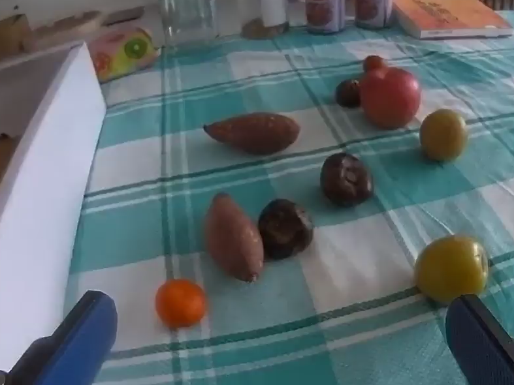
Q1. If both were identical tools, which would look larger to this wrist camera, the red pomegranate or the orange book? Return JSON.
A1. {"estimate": "the red pomegranate"}

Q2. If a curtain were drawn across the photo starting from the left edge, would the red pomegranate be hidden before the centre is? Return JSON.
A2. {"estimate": "no"}

